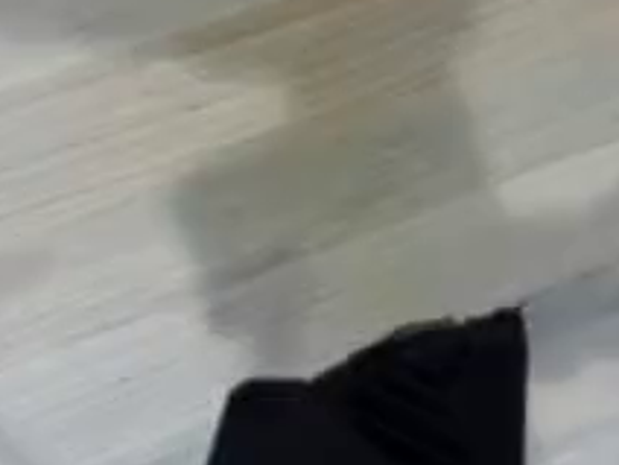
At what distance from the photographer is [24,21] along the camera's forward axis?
15.54 inches

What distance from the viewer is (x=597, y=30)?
40.7 cm

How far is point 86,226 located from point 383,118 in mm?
114

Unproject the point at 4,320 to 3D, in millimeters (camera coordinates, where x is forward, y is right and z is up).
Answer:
(408, -106, -32)

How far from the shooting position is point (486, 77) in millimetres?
407

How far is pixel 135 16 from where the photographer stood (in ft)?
1.30

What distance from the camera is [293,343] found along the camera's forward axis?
41.5cm

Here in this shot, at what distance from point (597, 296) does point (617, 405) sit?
48 mm

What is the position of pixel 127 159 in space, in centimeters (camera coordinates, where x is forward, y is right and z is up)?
(40.3, -6.3, 2.6)

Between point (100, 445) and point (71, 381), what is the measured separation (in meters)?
0.03

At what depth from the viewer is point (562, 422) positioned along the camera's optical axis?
427mm

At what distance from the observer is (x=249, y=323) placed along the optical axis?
413mm

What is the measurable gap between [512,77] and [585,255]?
0.08 metres

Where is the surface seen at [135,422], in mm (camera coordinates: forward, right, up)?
(416, -63, -71)

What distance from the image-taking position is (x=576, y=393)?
42.6 cm

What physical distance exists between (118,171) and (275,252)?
0.205 ft

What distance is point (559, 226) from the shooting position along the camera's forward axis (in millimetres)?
416

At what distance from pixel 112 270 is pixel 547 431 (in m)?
0.18
